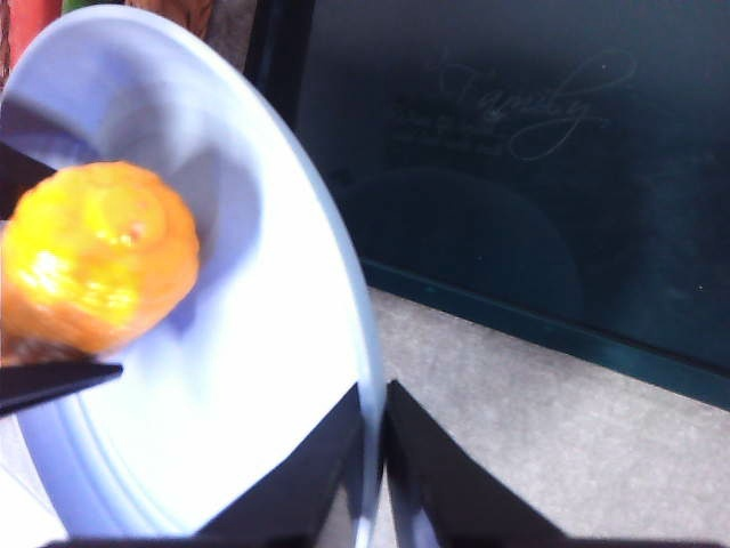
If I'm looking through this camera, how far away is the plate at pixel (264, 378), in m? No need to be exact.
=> 0.15 meters
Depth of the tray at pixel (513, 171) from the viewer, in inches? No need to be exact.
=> 8 inches
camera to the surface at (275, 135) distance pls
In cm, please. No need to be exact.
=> 10 centimeters
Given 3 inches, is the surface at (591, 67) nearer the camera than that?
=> Nope
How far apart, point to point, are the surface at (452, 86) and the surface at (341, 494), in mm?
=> 176 millimeters
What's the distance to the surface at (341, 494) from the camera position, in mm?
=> 81 millimeters
